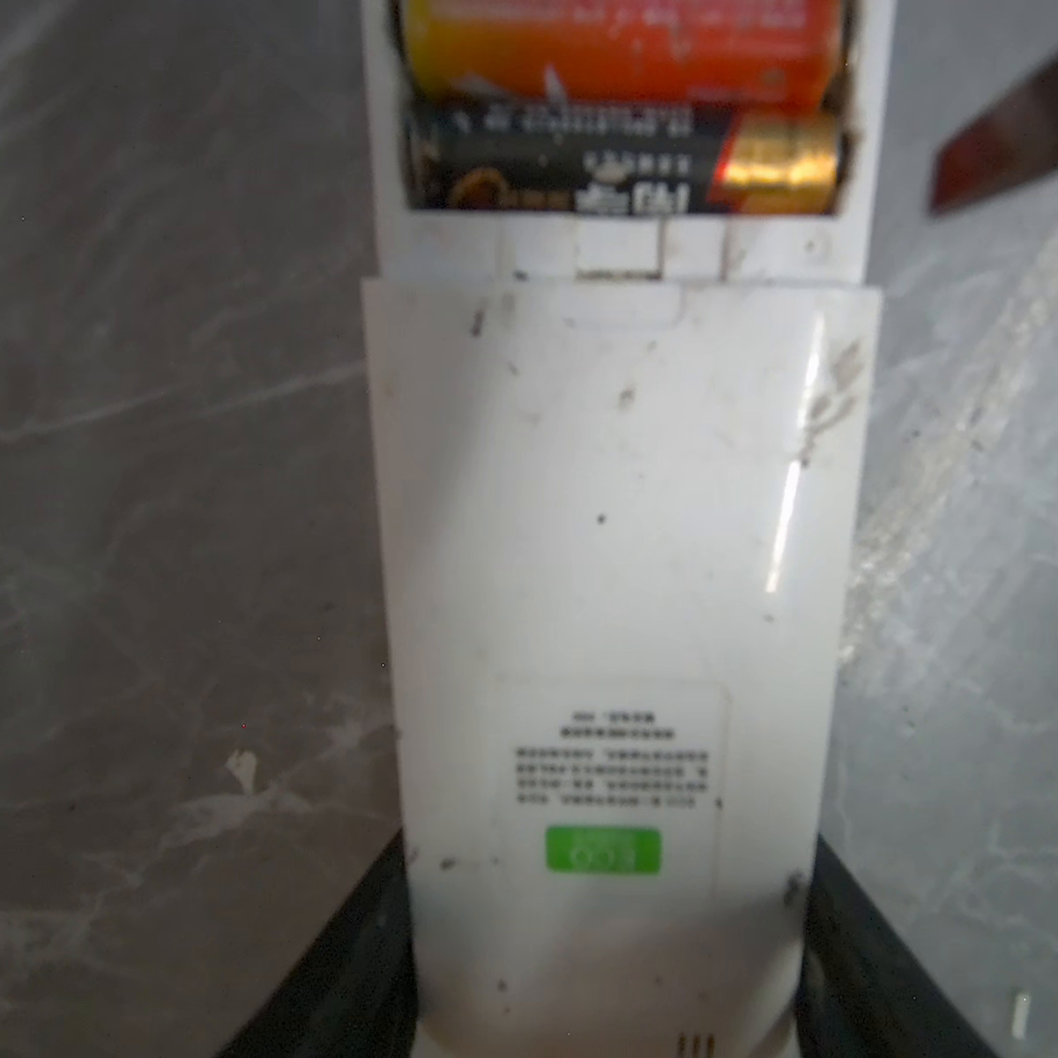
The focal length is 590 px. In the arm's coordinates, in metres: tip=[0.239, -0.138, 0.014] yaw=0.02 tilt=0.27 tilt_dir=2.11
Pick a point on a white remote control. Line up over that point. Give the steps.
White remote control: pixel (616, 512)
Spot straight below the gripper: (607, 833)
Offset right in the picture ≈ 0.003 m
Offset up in the picture ≈ 0.057 m
Picture right, in the arm's axes = (cos(yaw), sin(yaw)) = (cos(0.02), sin(0.02)) = (1.000, 0.020)
Picture up, in the arm's axes = (-sin(yaw), cos(yaw)) = (-0.020, 1.000)
Move = offset right * picture right + offset up * picture up = 0.003 * (1.000, 0.020) + 0.057 * (-0.020, 1.000) = (0.002, 0.057) m
New position = tip + move = (0.239, -0.138) + (0.002, 0.057) = (0.241, -0.081) m
Length of the move = sqrt(0.002^2 + 0.057^2) = 0.057 m
Already lined up (within 0.02 m)? 0.057 >= 0.02, so no
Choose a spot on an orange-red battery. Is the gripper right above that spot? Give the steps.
Orange-red battery: pixel (625, 45)
Spot straight below the gripper: (607, 833)
Offset right in the picture ≈ 0.004 m
Offset up in the picture ≈ 0.101 m
Picture right, in the arm's axes = (cos(yaw), sin(yaw)) = (cos(0.02), sin(0.02)) = (1.000, 0.020)
Picture up, in the arm's axes = (-sin(yaw), cos(yaw)) = (-0.020, 1.000)
Move = offset right * picture right + offset up * picture up = 0.004 * (1.000, 0.020) + 0.101 * (-0.020, 1.000) = (0.002, 0.101) m
New position = tip + move = (0.239, -0.138) + (0.002, 0.101) = (0.241, -0.037) m
Length of the move = sqrt(0.002^2 + 0.101^2) = 0.101 m
Lined up (within 0.02 m)? 0.101 >= 0.02, so no
